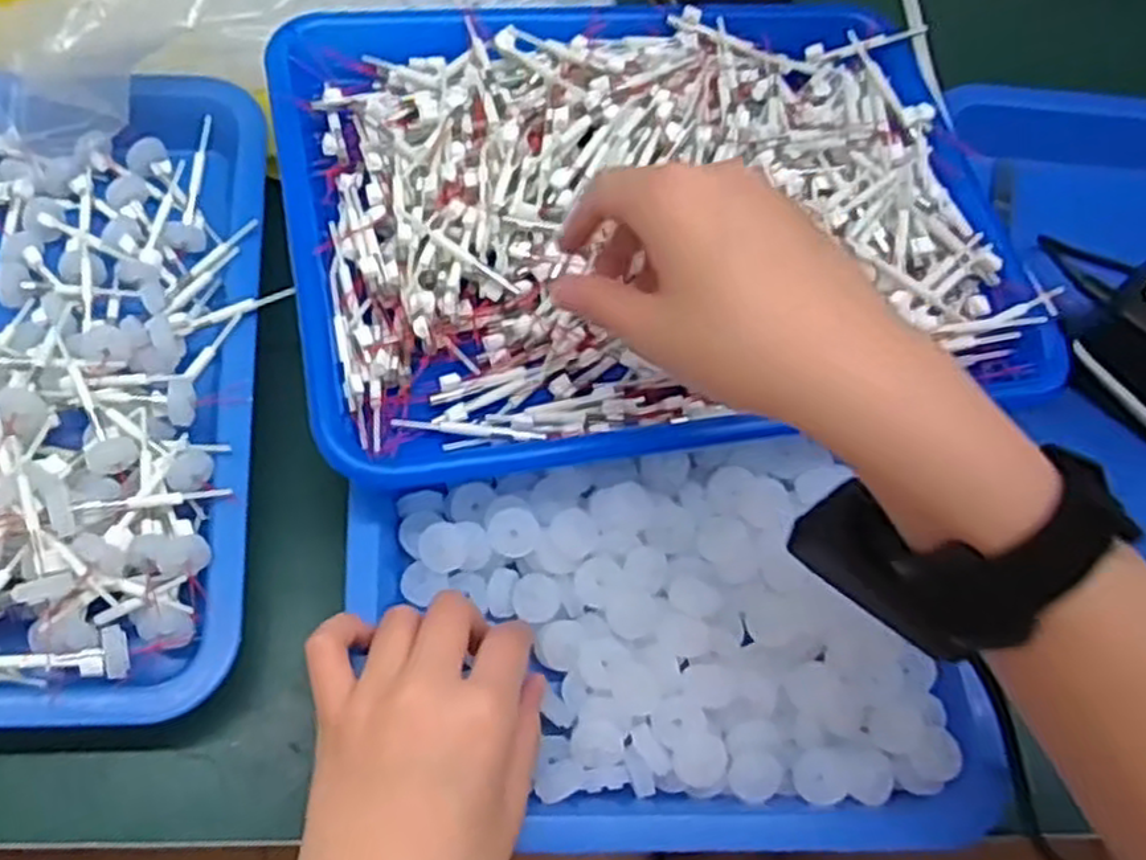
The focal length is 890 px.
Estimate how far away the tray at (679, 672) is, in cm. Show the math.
Edges: (349, 493), (1004, 814)
Real span ≈ 30.3 cm
Span in the image = sqrt((1004 - 349)^2 + (814 - 493)^2) = 729 px
Depth = focal length * real span / span in the image = 890 * 30.3 / 729 = 37.0 cm
